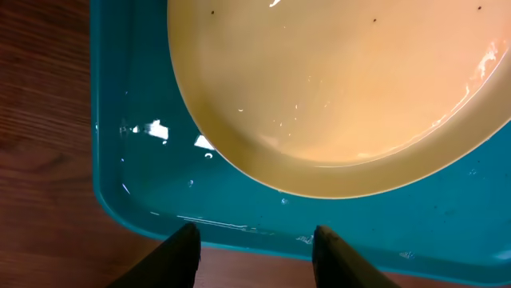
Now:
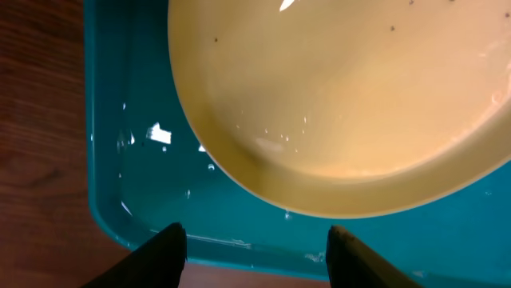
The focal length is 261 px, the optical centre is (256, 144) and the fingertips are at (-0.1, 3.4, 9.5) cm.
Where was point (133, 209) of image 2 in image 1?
[136, 194]
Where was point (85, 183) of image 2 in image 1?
[90, 168]
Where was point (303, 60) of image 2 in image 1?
[293, 50]
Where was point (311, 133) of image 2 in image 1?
[304, 119]
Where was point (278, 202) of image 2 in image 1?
[275, 185]
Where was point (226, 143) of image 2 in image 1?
[223, 128]
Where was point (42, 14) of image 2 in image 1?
[49, 5]
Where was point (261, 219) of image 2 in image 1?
[257, 202]
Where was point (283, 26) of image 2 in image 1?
[274, 18]
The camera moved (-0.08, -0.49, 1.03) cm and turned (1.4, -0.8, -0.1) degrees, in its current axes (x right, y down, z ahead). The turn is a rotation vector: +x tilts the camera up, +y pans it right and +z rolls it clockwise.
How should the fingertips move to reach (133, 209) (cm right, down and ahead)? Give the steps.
Same point in image 1: (136, 194)
Lens distortion: small
Without the rotation = (136, 194) rotated by (-1.4, 0.8, 0.1) degrees = (140, 200)
Shift in y = 200 - 209 = -9 px, too small to triangulate
Estimated depth ~ 17.7 cm
Right of the camera = (x - centre x) * depth / focal length = (133 - 256) * 17.7 / 261 = -8.3 cm
Down from the camera = (y - centre y) * depth / focal length = (209 - 144) * 17.7 / 261 = 4.4 cm
Offset = (right, down, depth) - fingertips = (-8.3, 4.4, 17.7) - (-0.1, 3.4, 9.5) = (-8.2, 1.0, 8.2) cm
Between the fingers? no
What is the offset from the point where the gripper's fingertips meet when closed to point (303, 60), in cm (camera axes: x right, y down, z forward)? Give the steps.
Same point in image 1: (293, 50)
Lens distortion: small
Without the rotation = (293, 50) rotated by (-1.4, 0.8, 0.1) degrees = (297, 57)
Shift in x = 297 - 303 = -6 px, too small to triangulate
Estimated depth ~ 12.6 cm
Right of the camera = (x - centre x) * depth / focal length = (303 - 256) * 12.6 / 261 = 2.3 cm
Down from the camera = (y - centre y) * depth / focal length = (60 - 144) * 12.6 / 261 = -4.1 cm
Offset = (right, down, depth) - fingertips = (2.3, -4.1, 12.6) - (-0.1, 3.4, 9.5) = (2.4, -7.5, 3.1) cm
Between the fingers? no
